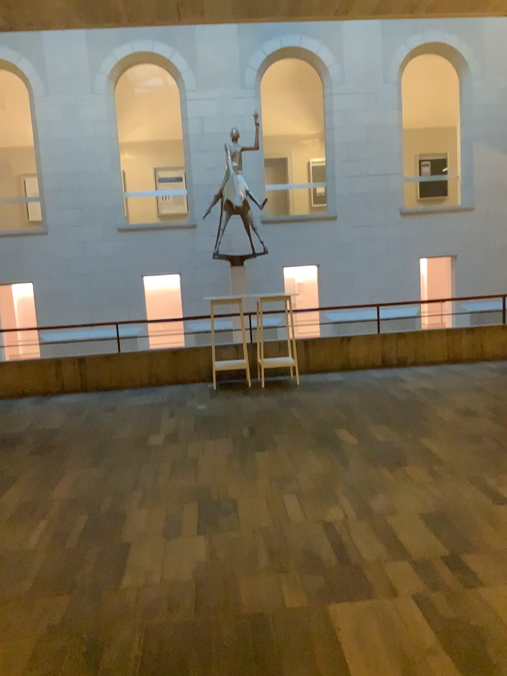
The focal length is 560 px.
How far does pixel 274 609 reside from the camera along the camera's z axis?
100 inches

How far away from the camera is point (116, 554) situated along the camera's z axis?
3.13 metres

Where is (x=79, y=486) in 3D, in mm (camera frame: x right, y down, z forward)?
(-1283, 1151, 4160)

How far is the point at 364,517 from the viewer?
3389 millimetres

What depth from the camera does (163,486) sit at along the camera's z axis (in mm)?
4070

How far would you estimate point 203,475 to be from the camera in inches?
166

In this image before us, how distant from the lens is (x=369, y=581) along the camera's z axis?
8.96 ft

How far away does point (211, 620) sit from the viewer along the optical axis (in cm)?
249

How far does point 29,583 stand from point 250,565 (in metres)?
1.14

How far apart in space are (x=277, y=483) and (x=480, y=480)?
4.55 feet

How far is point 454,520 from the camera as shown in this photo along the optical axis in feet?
10.8

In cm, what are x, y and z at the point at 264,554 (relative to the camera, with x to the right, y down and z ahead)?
(6, 121, 303)

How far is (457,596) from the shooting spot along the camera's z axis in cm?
256

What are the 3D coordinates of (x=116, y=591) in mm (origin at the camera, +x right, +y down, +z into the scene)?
(-669, 1282, 2758)

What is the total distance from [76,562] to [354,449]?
2364mm
